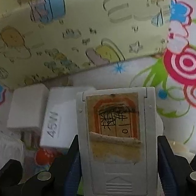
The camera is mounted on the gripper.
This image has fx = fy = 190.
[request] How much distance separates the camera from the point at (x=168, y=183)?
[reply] Approx. 7.6 centimeters.
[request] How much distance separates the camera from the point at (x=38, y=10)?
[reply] Approx. 12.2 centimeters.
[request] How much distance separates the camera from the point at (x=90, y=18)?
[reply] Approx. 13.6 centimeters.
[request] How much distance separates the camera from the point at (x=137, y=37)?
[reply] Approx. 16.2 centimeters.
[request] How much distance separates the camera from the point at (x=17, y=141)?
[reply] Approx. 14.5 centimeters.
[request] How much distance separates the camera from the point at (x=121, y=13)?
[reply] Approx. 13.6 centimeters.
